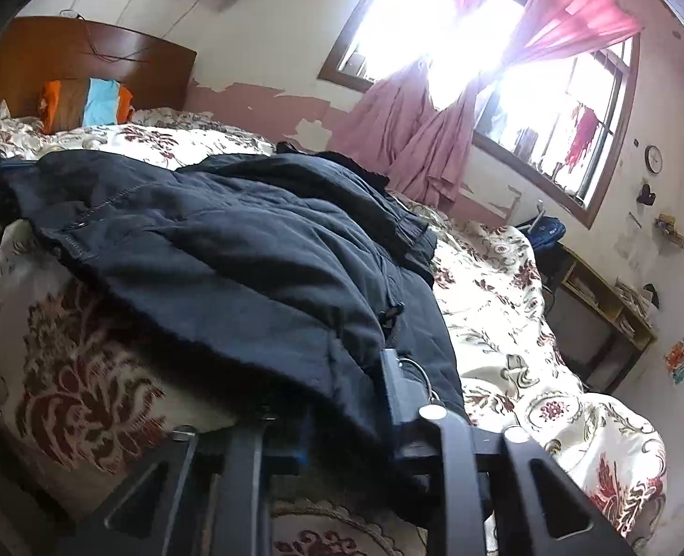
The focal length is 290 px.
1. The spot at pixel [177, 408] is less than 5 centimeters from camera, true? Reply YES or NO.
NO
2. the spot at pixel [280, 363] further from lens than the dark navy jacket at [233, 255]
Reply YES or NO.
NO
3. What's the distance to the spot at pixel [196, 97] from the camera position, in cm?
140.0 centimeters
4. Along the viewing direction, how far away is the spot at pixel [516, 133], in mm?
1211 millimeters
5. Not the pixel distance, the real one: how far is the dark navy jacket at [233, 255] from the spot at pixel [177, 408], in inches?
3.0 inches
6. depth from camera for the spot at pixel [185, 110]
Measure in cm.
144.3 centimeters
